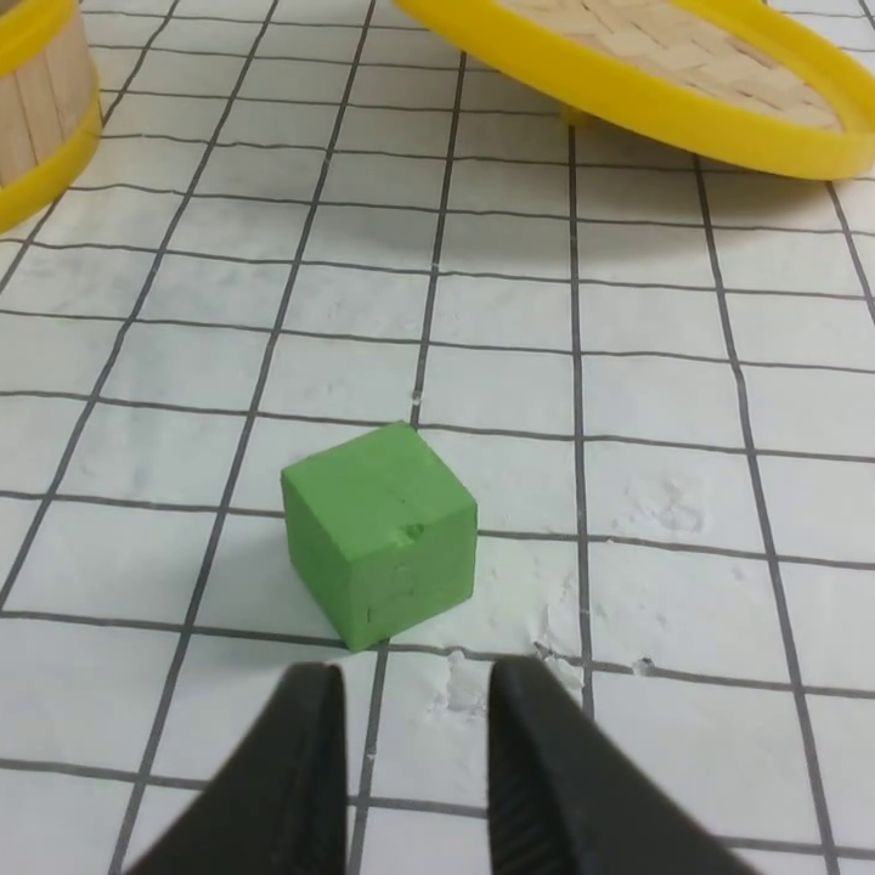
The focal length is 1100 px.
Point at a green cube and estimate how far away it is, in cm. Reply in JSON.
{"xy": [379, 535], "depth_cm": 25.0}
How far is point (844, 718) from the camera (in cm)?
25.8
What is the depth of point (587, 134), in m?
0.467
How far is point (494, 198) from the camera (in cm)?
42.8
